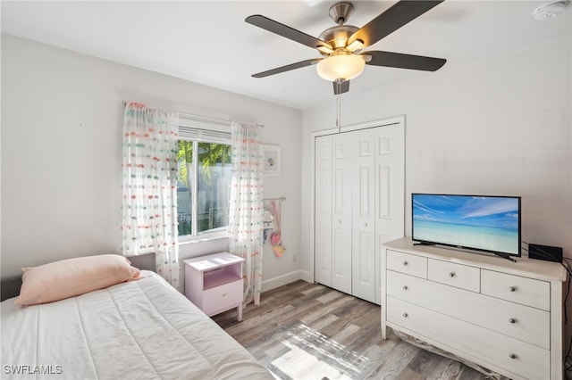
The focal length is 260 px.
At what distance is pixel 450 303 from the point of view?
2.02 m

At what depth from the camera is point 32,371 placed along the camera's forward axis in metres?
1.07

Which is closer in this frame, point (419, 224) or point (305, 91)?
point (419, 224)

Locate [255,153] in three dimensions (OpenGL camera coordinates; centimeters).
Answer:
(-38, 45, -319)

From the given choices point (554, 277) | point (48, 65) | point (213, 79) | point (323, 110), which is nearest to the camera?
point (554, 277)

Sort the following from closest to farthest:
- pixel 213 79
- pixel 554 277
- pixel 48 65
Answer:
pixel 554 277 → pixel 48 65 → pixel 213 79

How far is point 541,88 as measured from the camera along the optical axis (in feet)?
6.73

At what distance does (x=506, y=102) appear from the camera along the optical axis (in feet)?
7.22

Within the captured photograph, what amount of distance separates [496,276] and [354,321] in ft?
4.64

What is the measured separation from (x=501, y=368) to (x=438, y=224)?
1072 millimetres

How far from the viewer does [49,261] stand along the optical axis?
2.04 m

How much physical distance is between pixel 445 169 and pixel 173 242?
279cm

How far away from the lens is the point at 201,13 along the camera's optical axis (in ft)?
5.44

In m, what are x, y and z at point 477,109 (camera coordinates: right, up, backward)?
(1.74, 0.74, -2.35)

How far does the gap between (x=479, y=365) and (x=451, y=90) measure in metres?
2.36

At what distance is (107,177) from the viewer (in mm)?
2293

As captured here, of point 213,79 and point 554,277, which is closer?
point 554,277

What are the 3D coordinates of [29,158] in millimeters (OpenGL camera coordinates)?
(-1955, 242, -1971)

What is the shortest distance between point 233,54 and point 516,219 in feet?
8.39

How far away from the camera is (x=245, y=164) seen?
3102mm

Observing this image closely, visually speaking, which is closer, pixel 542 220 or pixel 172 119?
pixel 542 220

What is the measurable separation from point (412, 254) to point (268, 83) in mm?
2233

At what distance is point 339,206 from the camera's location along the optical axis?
347 centimetres
